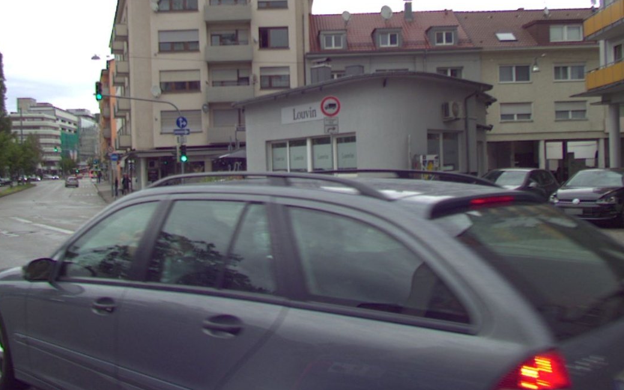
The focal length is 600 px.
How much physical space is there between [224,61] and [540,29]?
77.2 feet

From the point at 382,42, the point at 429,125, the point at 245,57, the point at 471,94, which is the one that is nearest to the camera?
the point at 429,125

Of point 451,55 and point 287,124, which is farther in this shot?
point 451,55

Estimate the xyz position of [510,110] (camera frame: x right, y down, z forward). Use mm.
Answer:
(14477, -6054, 44550)

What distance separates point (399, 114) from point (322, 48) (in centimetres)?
2744

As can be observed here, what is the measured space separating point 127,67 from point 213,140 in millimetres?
10405

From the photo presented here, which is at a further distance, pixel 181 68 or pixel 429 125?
pixel 181 68

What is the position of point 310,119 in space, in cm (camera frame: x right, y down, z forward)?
(-6, -258, 2081)

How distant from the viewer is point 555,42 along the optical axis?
4531 centimetres

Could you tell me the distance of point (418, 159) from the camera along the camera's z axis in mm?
18056

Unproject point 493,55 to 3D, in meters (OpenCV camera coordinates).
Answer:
(13.20, -9.93, 44.16)

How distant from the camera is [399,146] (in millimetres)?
18272

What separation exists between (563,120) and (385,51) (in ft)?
45.4

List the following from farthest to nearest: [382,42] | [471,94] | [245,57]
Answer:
1. [382,42]
2. [245,57]
3. [471,94]

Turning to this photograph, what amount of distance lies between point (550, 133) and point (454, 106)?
2804 cm

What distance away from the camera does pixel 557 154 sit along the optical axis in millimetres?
63018

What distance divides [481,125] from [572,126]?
23.9 m

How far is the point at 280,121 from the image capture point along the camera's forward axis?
877 inches

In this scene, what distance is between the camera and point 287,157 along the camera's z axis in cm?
2243

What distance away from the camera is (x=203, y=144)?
42.9 metres

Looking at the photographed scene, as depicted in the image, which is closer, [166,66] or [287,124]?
[287,124]

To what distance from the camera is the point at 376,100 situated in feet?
59.9

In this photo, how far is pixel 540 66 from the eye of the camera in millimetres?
44386
